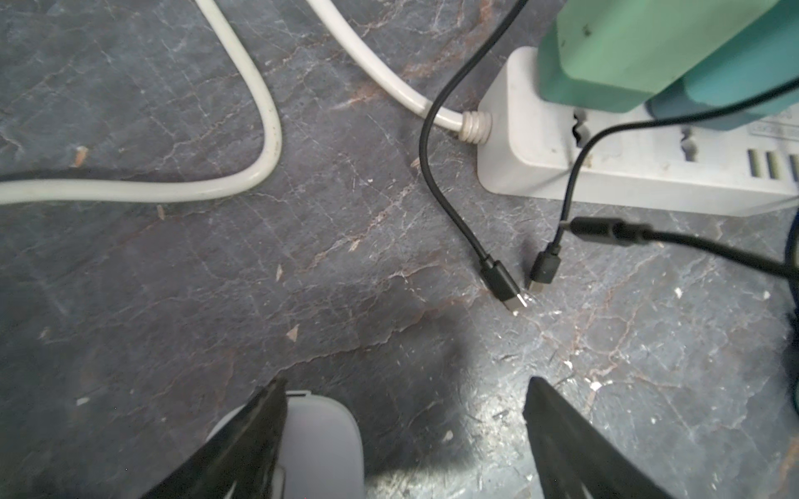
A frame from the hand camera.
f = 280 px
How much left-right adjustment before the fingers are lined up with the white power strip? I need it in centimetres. right by 13.6 centimetres
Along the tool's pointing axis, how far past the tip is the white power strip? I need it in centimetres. 5.1 centimetres
